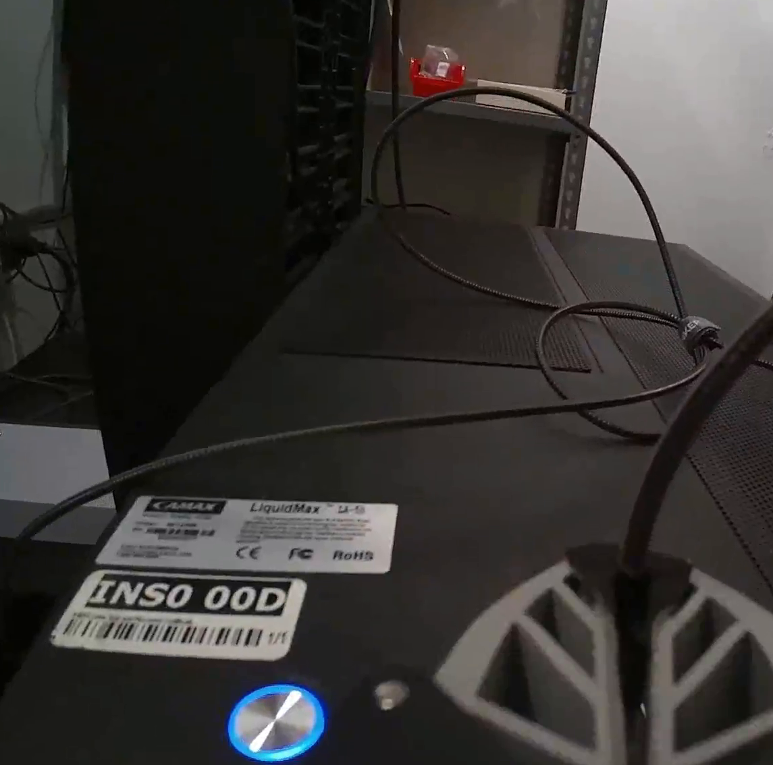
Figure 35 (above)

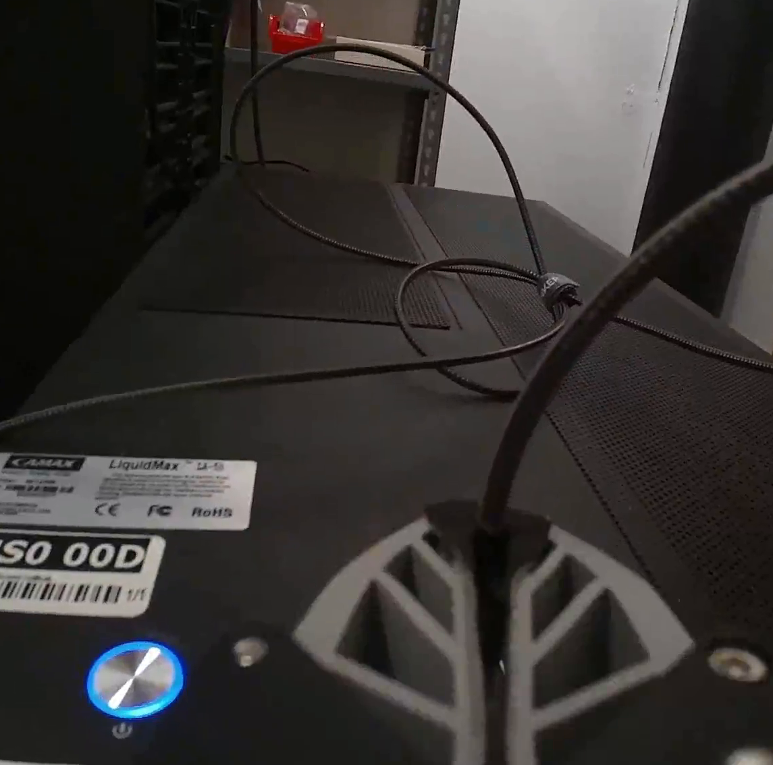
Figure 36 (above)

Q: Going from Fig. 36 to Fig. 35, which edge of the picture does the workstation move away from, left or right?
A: left
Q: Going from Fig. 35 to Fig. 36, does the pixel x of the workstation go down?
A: yes
